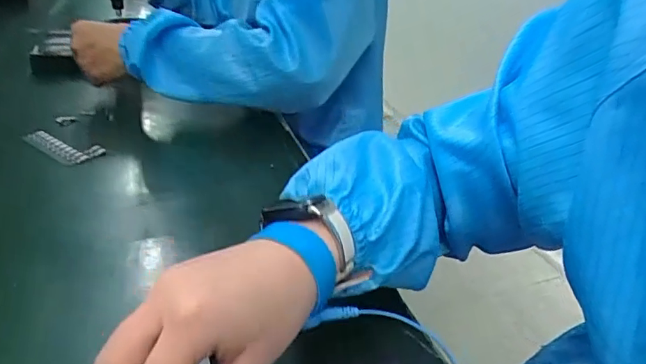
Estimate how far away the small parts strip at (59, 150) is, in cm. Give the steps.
Edge pixels: (22, 136), (99, 157)
True span ≈ 8.7 cm
Apparent span = √((99 − 22)² + (157 − 136)²) = 80 px
Focal length ≈ 500 px
Depth = focal length × true span ÷ apparent span = 500 × 8.7 ÷ 80 = 54.4 cm
